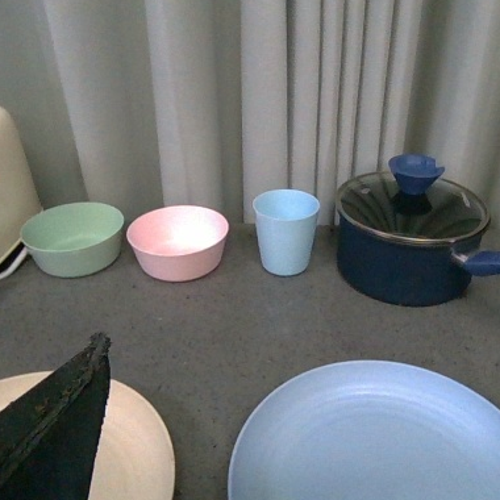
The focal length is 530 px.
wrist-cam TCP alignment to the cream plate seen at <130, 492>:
Left: 11.1 cm / down: 26.0 cm
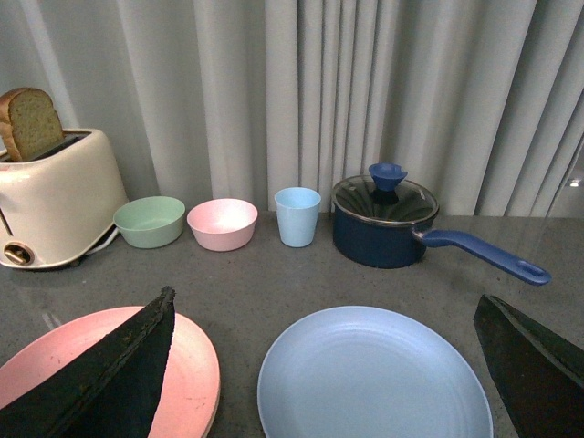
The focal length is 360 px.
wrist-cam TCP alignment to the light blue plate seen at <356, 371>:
Right: 6.2 cm / down: 27.2 cm
